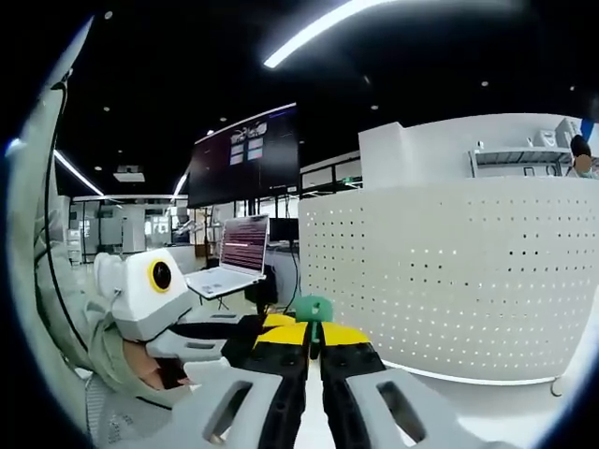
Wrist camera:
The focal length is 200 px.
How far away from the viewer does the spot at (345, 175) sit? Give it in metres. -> about 3.882 metres
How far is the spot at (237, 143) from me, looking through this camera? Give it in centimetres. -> about 72.1 centimetres
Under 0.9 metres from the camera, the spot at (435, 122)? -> no
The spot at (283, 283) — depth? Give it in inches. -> about 96.6 inches
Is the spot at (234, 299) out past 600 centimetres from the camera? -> no
